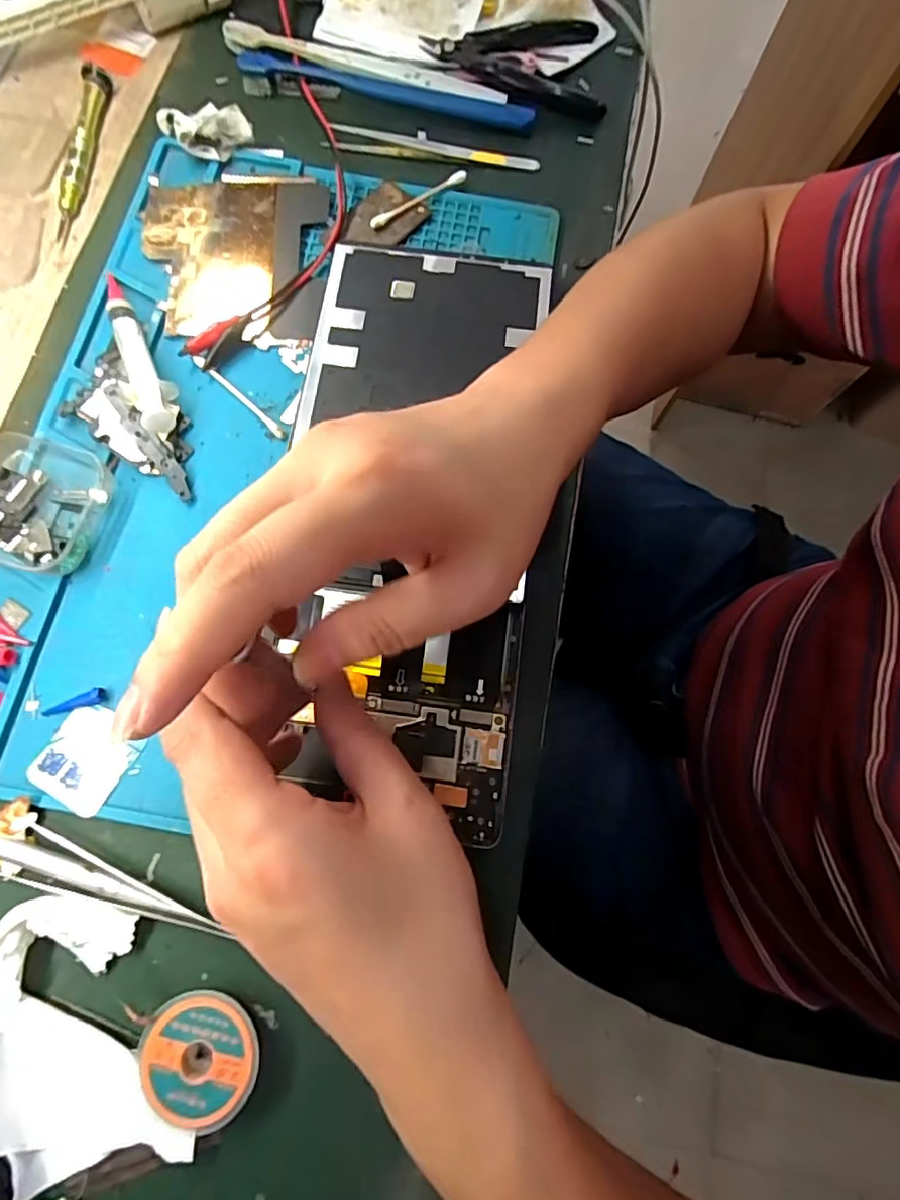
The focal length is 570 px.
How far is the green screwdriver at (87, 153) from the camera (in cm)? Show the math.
Edges: (98, 66), (63, 245)
True size across the line of sight ~ 11.0 cm
Apparent size = sqrt((98 - 63)**2 + (245 - 66)**2) = 182 px
Depth = focal length * true size / apparent size = 570 * 11.0 / 182 = 34.5 cm
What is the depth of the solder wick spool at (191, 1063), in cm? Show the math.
Edges: (198, 990), (198, 1136)
True size across the line of sight ~ 5.6 cm
Apparent size = 1136 - 990 = 146 px
Depth = focal length * true size / apparent size = 570 * 5.6 / 146 = 21.9 cm
